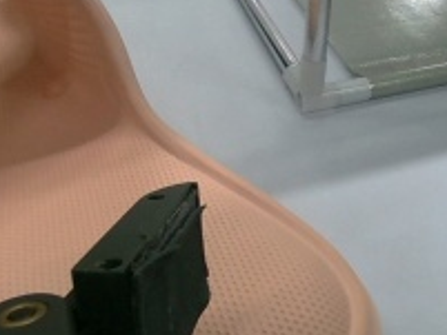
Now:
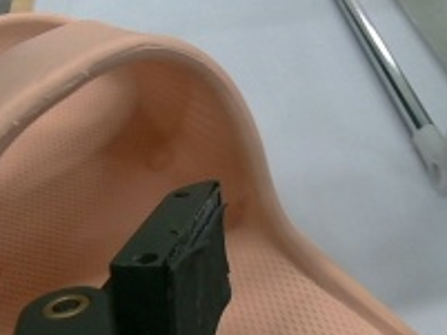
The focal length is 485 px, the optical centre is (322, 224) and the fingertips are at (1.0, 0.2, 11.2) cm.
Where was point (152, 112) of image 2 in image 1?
[45, 52]
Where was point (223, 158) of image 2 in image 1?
[105, 80]
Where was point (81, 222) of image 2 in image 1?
out of view
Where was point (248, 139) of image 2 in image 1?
[118, 51]
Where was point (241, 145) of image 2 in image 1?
[112, 58]
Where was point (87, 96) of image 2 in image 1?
out of view
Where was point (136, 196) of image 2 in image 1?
[35, 118]
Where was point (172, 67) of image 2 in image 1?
out of view
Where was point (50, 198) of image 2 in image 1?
out of view
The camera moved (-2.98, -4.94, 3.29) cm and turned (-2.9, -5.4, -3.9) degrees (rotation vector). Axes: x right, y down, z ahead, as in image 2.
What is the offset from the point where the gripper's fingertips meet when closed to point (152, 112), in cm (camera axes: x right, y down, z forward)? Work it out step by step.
Match in image 1: (45, 52)
Lens distortion: small
Without the rotation = (45, 52) rotated by (2.9, 5.4, 3.9) degrees = (110, 16)
Parallax in y = 16 - 112 = -96 px
Pixels from centre = 16 - 224 = -208 px
Depth = (focal length · move down - pixels from centre · move ahead) / parallax = (485 · (-4.94) - (-208) · 3.29) / (-96) = (-2395.9 - (-684.32)) / (-96) = -1711.58 / (-96) = 17.8 cm
Right of the camera = (x - centre x) · depth / focal length = (152 - 322) · 17.8 / 485 = -6.2 cm
Down from the camera = (y - centre y) · depth / focal length = (112 - 224) · 17.8 / 485 = -4.1 cm
Offset = (right, down, depth) - fingertips = (-6.2, -4.1, 17.8) - (1.0, 0.2, 11.2) = (-7.2, -4.3, 6.6) cm
Would the fingertips close on that exact spot? no
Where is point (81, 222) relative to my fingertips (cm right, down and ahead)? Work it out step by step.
Match in image 1: out of view, so can't triangulate
Estimated depth ≈ 15.5 cm
Right of the camera = (x - centre x) · depth / focal length = (81 - 322) · 15.5 / 485 = -7.7 cm
Down from the camera = (y - centre y) · depth / focal length = (222 - 224) · 15.5 / 485 = -0.1 cm
Offset = (right, down, depth) - fingertips = (-7.7, -0.1, 15.5) - (1.0, 0.2, 11.2) = (-8.7, -0.3, 4.3) cm
Would the fingertips close on that exact spot? no
